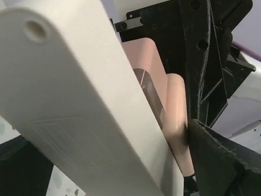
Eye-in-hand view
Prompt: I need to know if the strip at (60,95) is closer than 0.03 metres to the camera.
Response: no

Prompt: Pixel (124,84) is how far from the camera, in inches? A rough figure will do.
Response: That's 4 inches.

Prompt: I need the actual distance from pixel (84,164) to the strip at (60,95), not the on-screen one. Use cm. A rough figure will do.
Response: They're about 5 centimetres apart.

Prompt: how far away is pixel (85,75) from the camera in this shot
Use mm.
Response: The camera is 67 millimetres from pixel (85,75).

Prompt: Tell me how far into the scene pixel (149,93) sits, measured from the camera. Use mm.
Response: Depth: 120 millimetres.

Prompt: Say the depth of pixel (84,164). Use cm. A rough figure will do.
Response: Roughly 11 centimetres from the viewpoint.

